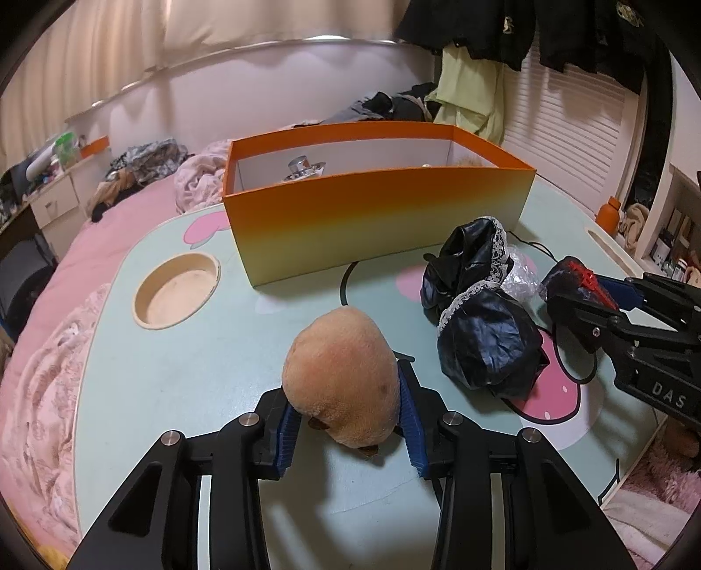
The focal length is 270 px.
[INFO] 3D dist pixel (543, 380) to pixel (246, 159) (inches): 11
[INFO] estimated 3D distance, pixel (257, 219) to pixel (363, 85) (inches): 56
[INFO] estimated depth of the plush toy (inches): 3
